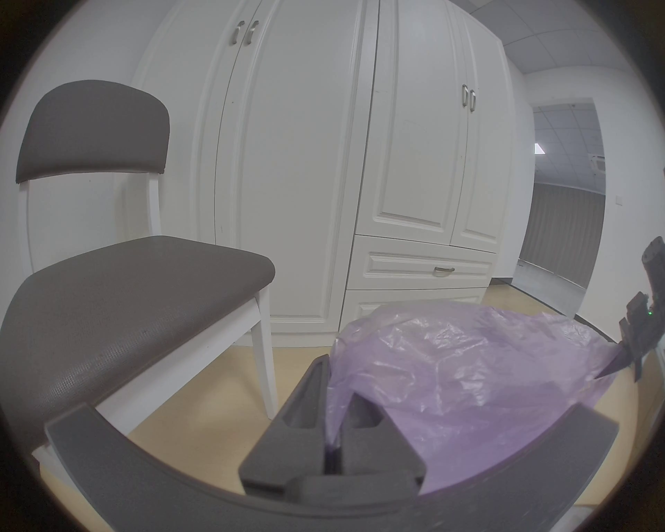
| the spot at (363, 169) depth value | 47 cm. |
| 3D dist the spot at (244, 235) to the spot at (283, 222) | 12 cm. |
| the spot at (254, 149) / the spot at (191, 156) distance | 18 cm. |
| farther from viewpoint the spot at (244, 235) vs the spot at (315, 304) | The spot at (315, 304). |
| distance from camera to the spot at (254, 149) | 39 cm. |
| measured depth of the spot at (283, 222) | 48 cm. |
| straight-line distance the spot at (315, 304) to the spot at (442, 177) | 62 cm. |
